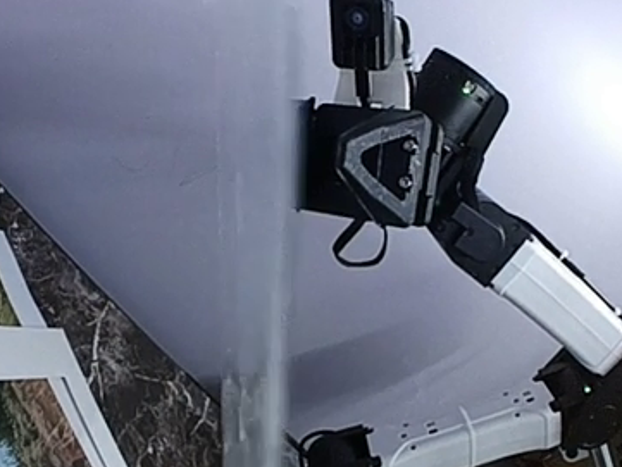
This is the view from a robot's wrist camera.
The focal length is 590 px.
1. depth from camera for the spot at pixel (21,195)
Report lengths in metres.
0.654 m
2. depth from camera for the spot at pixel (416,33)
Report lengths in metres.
0.635 m
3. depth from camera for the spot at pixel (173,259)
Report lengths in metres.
0.701 m
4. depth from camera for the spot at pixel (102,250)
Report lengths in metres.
0.689 m
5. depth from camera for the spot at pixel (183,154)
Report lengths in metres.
0.662 m
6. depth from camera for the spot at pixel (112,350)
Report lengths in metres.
0.571 m
